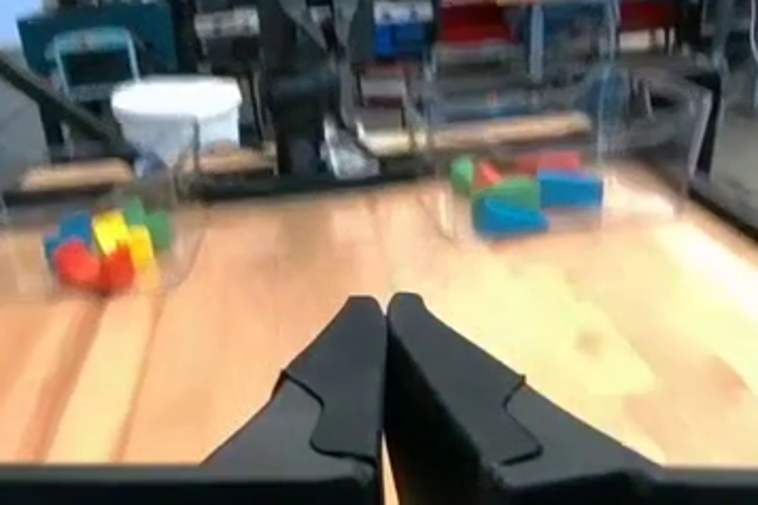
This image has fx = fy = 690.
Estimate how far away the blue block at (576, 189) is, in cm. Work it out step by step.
Actual size ≈ 5.7 cm
Opposite edges: (540, 189), (601, 189)
Size in the image = 601 - 540 = 61 px
Distance from the camera = focal length · actual size / size in the image = 690 · 5.7 / 61 = 64.5 cm
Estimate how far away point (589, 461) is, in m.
0.059
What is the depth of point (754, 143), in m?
3.078
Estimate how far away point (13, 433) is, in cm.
42.7
